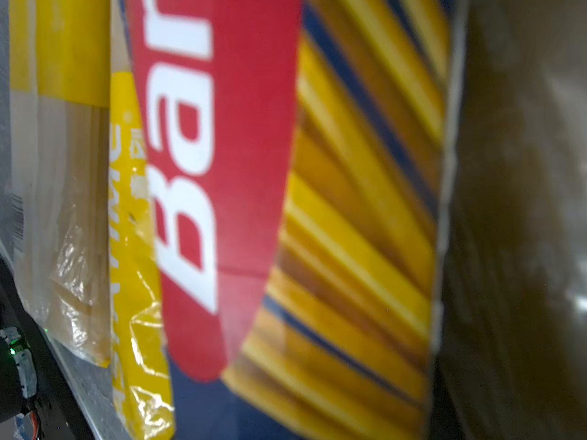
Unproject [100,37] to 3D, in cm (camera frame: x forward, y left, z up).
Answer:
(13.0, 8.3, 7.3)

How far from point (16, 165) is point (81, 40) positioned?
8.6 cm

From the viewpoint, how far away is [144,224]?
4.03 inches

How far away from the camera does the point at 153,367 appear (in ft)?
0.362

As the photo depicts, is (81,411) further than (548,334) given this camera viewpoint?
Yes

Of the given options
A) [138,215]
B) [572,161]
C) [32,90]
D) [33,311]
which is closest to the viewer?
[572,161]

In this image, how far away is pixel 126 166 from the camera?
102mm

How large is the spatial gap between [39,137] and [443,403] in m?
0.188

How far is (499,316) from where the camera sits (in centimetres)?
5.7

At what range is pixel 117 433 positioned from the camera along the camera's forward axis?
7.3 centimetres

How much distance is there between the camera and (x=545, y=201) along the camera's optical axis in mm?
49

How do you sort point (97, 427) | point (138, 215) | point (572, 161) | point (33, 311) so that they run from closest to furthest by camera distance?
point (572, 161)
point (138, 215)
point (33, 311)
point (97, 427)

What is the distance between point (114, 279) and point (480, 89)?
0.124m

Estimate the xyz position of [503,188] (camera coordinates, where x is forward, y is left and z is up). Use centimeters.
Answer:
(5.3, -3.5, 0.5)

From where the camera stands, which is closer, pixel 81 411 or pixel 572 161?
pixel 572 161

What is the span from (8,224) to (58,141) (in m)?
0.200

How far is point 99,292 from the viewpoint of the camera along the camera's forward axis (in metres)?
0.160

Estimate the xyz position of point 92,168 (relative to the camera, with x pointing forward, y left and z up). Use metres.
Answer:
(0.143, 0.095, 0.023)

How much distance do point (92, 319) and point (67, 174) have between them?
0.238ft

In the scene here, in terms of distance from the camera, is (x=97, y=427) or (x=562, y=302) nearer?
(x=562, y=302)

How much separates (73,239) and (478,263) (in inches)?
6.58

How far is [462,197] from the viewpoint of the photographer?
0.058m

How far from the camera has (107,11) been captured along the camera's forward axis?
0.424ft
